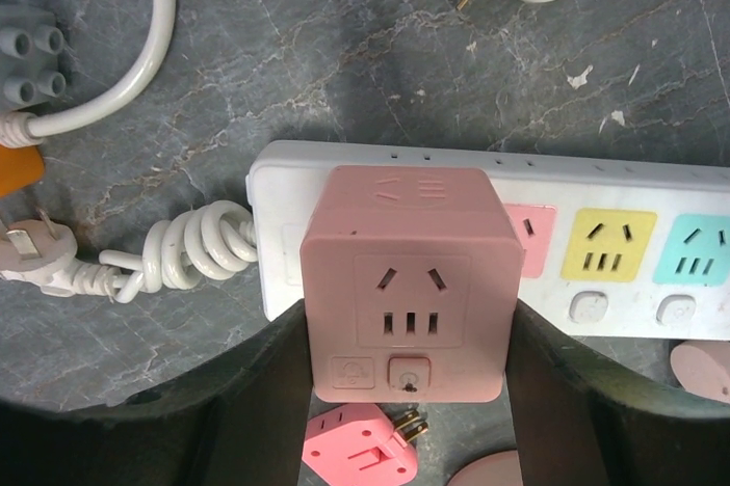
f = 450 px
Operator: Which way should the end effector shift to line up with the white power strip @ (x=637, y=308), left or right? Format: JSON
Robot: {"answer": "right"}
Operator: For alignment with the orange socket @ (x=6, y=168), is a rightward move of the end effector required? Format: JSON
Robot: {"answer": false}
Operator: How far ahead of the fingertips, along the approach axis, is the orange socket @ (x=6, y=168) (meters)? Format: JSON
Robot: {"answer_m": 0.056}
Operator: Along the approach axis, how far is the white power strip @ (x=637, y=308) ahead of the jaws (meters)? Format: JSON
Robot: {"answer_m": 0.027}
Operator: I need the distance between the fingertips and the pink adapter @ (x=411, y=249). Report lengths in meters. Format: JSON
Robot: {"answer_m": 0.039}
